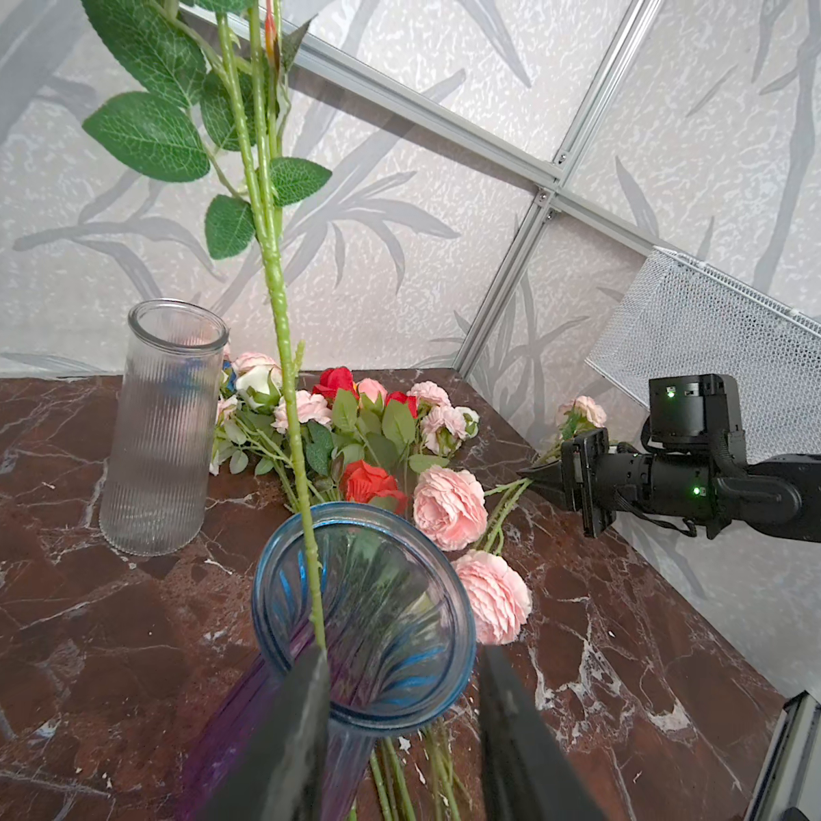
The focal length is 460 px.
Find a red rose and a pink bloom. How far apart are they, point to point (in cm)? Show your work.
Red rose: at (365, 483), depth ≈ 49.5 cm
Pink bloom: at (447, 497), depth ≈ 45.4 cm
Offset across the image ≈ 8.4 cm
Depth offset = 49.5 - 45.4 = 4.1 cm
Straight-line distance = √(offset across the image² + depth offset²) = √(8.4² + 4.1²) = 9.3 cm
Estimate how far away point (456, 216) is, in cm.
78.4
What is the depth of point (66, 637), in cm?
34.0
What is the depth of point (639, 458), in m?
0.46
